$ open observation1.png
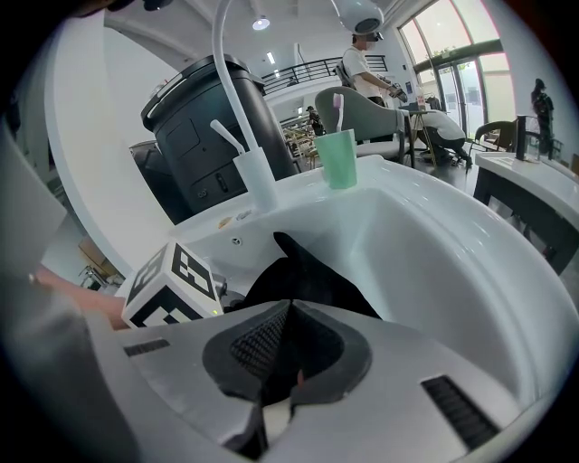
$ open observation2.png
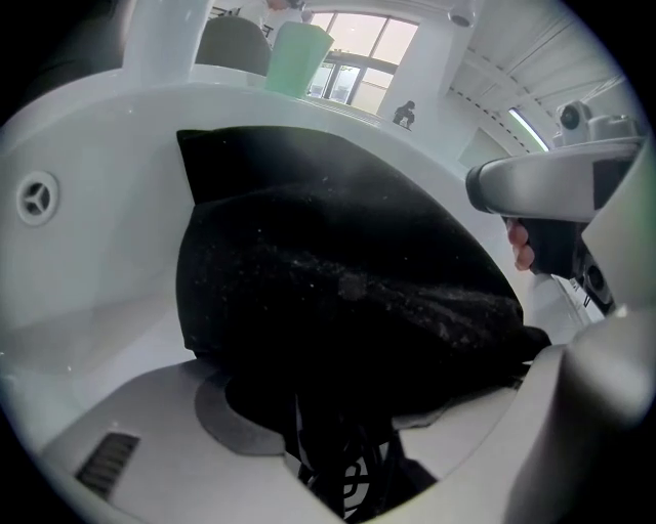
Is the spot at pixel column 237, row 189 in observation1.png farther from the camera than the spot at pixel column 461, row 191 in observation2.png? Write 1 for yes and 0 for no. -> 1
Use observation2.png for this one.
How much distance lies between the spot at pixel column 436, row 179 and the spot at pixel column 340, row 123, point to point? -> About 14.4 cm
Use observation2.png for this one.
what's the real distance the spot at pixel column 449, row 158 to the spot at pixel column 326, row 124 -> About 17.8 cm
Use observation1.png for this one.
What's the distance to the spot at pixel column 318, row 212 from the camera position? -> About 23.4 cm
